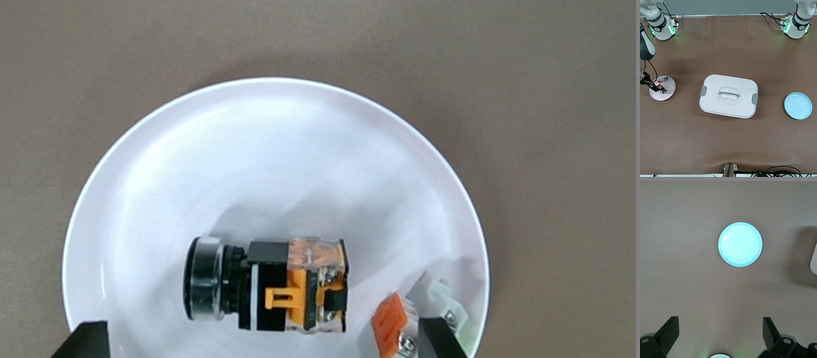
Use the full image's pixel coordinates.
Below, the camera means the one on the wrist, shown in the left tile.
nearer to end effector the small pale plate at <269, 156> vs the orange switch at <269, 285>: orange switch
